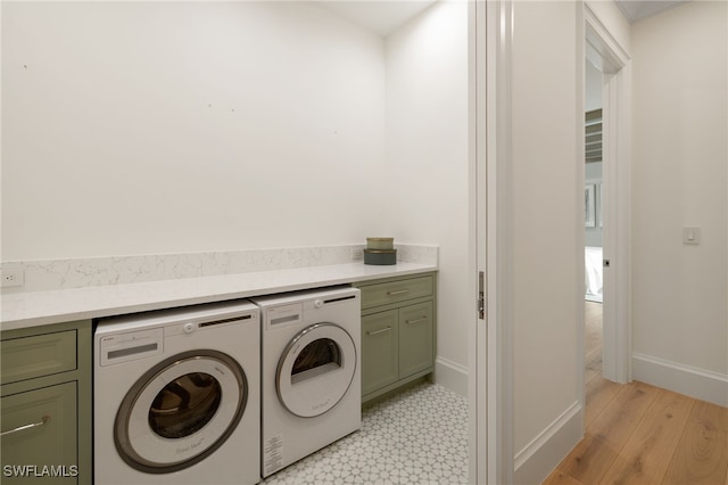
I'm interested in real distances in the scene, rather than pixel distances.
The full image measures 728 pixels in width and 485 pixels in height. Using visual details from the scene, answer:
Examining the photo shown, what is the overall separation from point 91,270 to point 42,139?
2.23 ft

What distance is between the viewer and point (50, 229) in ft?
5.22

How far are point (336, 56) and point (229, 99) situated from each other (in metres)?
1.02

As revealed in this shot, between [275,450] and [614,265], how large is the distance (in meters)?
2.52

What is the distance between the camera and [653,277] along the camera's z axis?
2.29 meters

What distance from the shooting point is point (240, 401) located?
1458 mm

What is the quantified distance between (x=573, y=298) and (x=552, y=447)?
0.71 meters

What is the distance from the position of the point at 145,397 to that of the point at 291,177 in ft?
5.38

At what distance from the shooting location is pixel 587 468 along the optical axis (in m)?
1.51

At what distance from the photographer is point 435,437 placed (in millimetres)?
1820

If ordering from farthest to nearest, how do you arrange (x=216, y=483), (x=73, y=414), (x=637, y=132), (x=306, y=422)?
(x=637, y=132) > (x=306, y=422) > (x=216, y=483) > (x=73, y=414)

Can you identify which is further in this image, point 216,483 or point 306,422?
point 306,422

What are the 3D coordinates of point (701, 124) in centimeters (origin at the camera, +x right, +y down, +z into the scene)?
(217, -76, 205)

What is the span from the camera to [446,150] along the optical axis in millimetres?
2412

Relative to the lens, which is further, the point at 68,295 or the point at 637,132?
the point at 637,132

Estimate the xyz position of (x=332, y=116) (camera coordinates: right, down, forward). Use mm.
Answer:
(-257, -1033, 2617)

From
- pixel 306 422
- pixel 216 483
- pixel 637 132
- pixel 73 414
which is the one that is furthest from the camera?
pixel 637 132

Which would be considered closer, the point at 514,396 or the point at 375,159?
the point at 514,396

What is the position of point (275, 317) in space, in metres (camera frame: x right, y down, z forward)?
(-0.43, 0.37, 1.57)

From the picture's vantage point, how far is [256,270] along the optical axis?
87.0 inches

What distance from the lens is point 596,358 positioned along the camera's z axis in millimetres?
2773

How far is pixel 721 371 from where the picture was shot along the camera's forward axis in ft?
6.61

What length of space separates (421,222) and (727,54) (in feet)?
6.96
